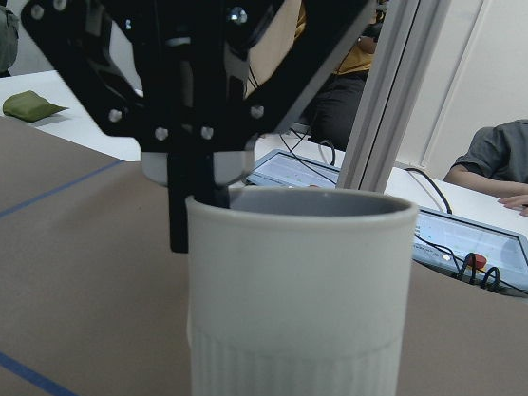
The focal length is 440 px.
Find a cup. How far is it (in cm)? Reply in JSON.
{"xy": [299, 271], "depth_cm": 14.5}
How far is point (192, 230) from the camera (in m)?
0.165
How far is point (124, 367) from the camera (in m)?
0.389
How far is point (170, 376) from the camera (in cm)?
38.9
